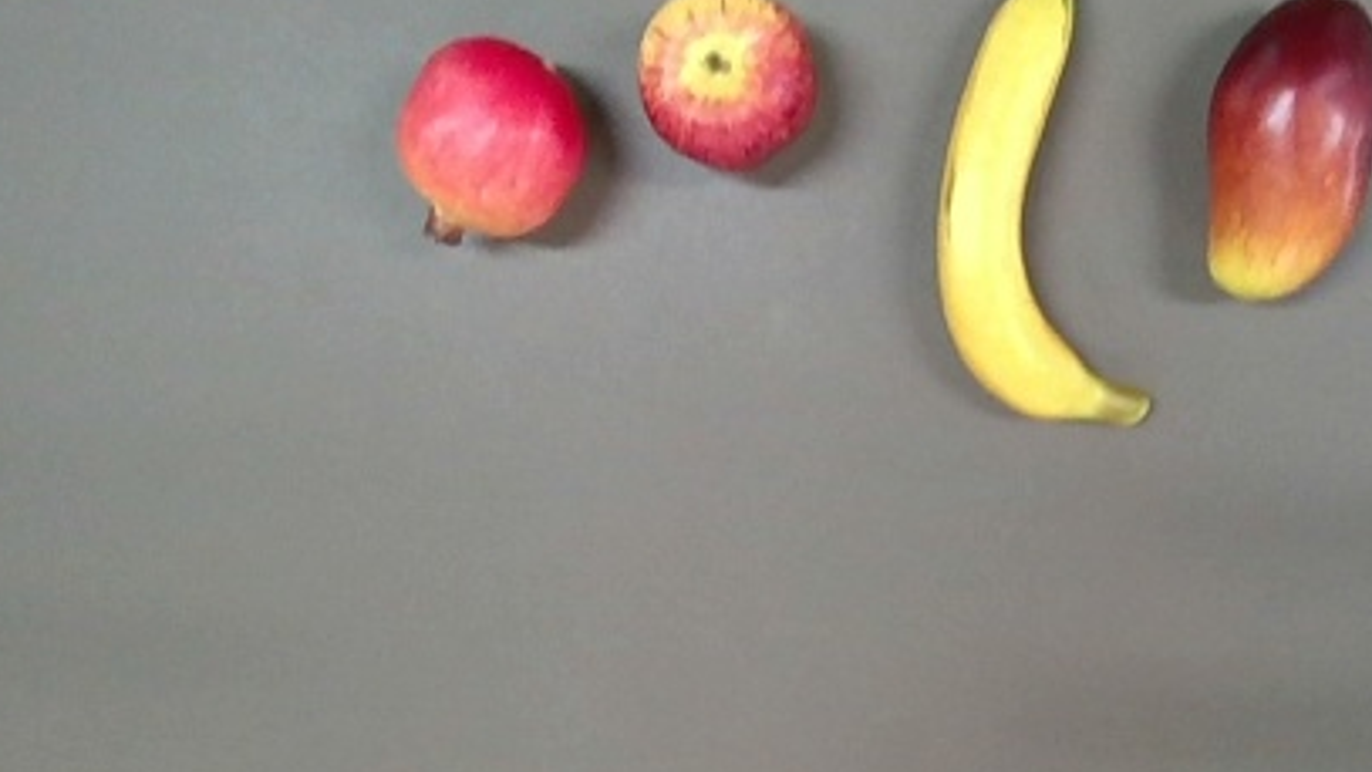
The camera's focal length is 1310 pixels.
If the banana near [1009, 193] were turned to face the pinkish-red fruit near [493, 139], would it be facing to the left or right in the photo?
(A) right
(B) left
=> B
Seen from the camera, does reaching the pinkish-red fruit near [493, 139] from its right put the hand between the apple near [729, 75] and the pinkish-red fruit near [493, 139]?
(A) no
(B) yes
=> B
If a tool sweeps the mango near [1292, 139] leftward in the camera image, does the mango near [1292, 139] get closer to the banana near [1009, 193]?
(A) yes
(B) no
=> A
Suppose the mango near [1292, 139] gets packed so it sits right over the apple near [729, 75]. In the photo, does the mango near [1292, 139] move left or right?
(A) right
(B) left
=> B
